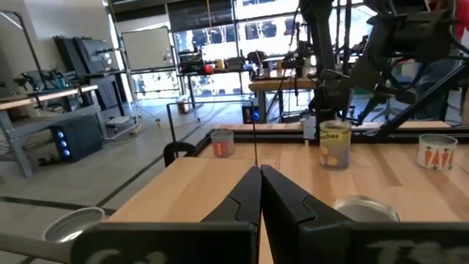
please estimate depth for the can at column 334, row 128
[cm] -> 52.0 cm
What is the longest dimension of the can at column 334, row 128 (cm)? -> 10.5 cm
